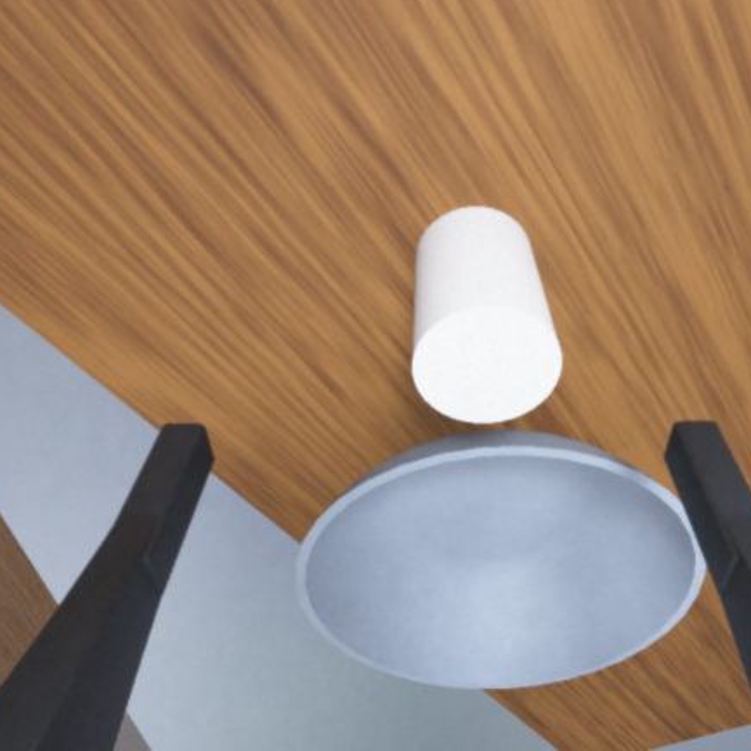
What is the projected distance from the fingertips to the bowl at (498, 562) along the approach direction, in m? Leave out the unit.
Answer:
0.047
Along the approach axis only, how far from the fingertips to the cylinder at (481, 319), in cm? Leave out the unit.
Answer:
0.6
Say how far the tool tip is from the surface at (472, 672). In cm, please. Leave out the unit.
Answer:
13.8
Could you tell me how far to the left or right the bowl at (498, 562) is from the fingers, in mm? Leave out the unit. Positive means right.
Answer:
23
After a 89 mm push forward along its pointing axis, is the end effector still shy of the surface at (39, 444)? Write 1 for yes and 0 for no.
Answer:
0
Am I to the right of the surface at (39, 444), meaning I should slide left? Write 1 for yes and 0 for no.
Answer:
1
